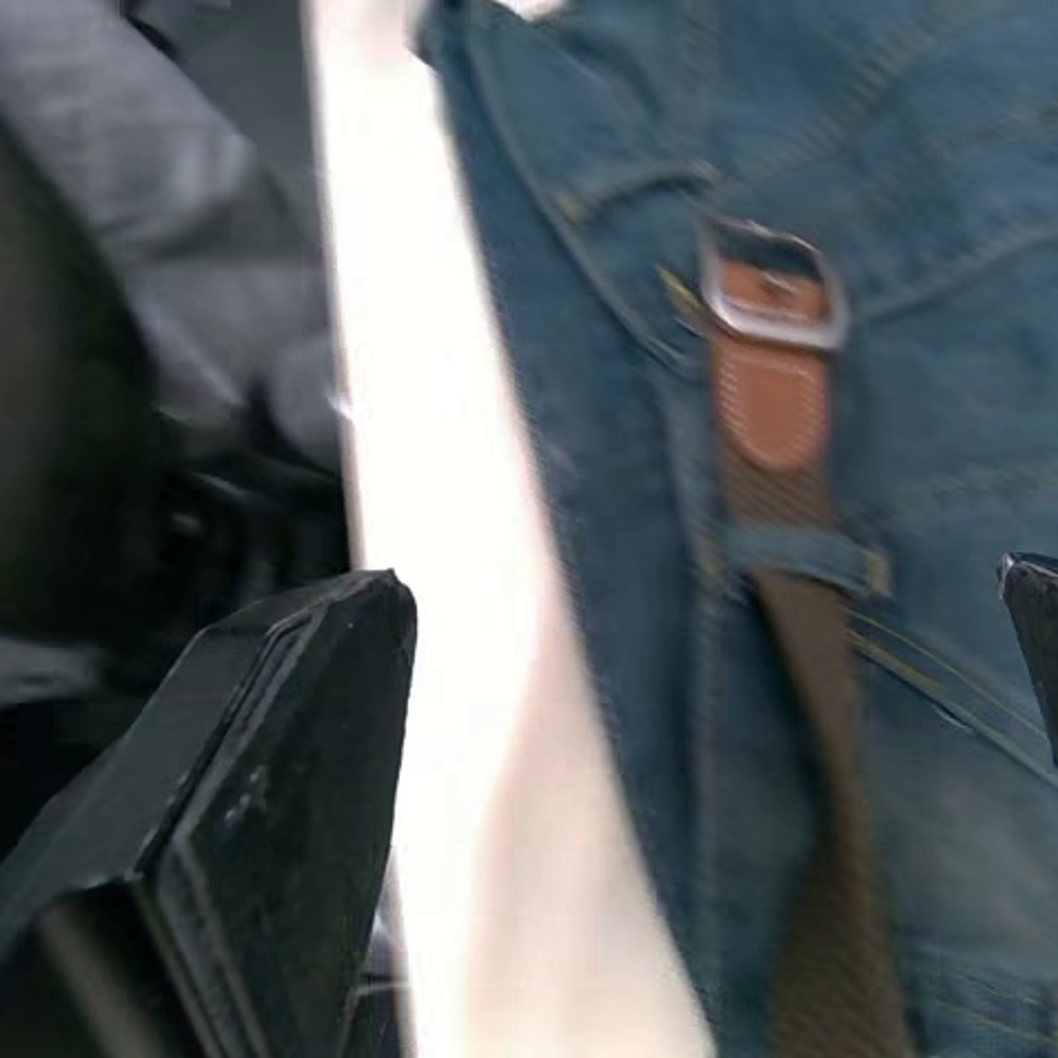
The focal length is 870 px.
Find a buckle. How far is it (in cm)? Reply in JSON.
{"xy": [817, 336], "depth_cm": 17.0}
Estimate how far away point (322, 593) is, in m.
0.081
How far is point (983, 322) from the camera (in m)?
0.188
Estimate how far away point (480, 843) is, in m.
0.186
